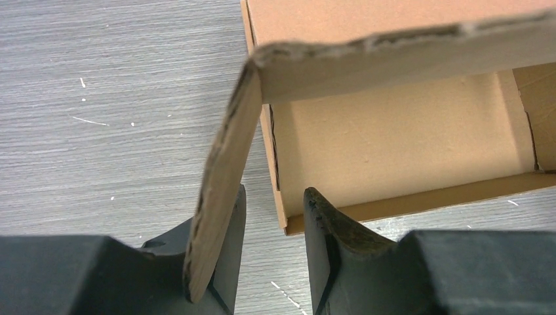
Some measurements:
i need the depth for the spot at column 532, row 182
Use cm. No need to be exact. Tell me briefly. -> About 25 cm.
how far away is the spot at column 372, row 107 from the camera in this shot
Use cm. No need to be exact. Use a full sentence. -> The camera is 28 cm from the spot at column 372, row 107.
Give the depth of the spot at column 191, row 22 relative to the camera. Use cm. No need to be exact. Tell me briefly. -> It's 29 cm away.
Work out how far the spot at column 29, row 33 is from the camera's viewpoint. Use cm. No need to be exact. Tell me briefly. -> Maybe 28 cm.
Camera-to-spot at column 416, row 94 range? Use cm. No need to be exact. Tell me briefly. -> It's about 28 cm away.
